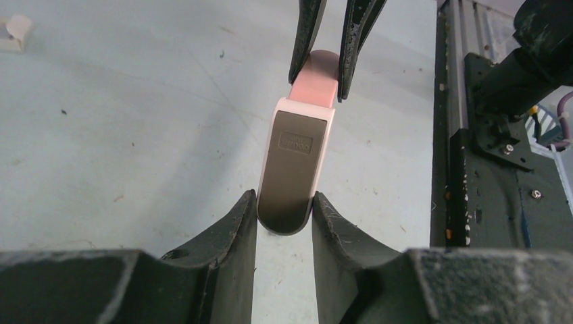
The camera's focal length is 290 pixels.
larger camera distance the spot at pixel (253, 153) or the spot at pixel (300, 80): spot at pixel (253, 153)
distance camera to the spot at pixel (47, 187) (inches): 8.0
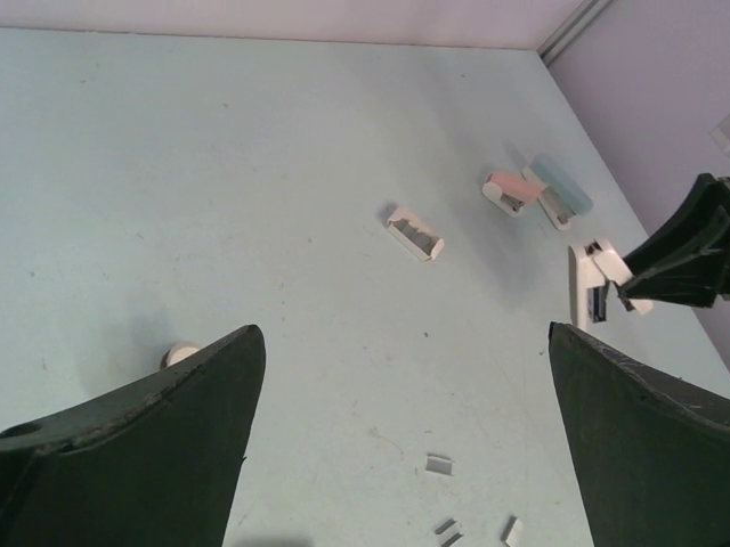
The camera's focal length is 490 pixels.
larger camera distance the spot at pixel (601, 369) or the spot at pixel (149, 112): spot at pixel (149, 112)
distance camera to the spot at pixel (348, 489) (inches): 15.7
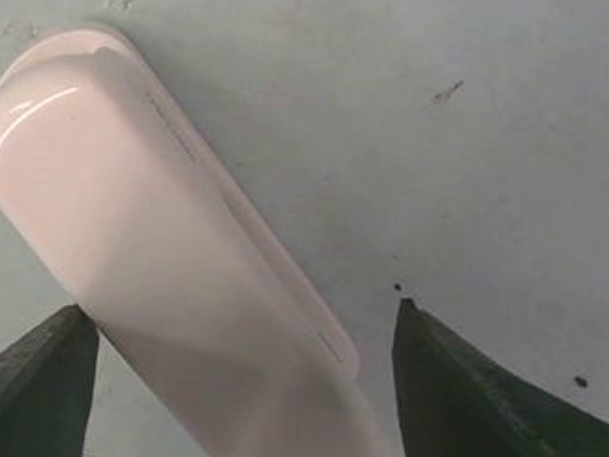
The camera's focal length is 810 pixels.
larger camera distance the spot at pixel (557, 107) or the spot at pixel (439, 349): spot at pixel (557, 107)
distance camera to the spot at pixel (594, 58) (inches): 6.9
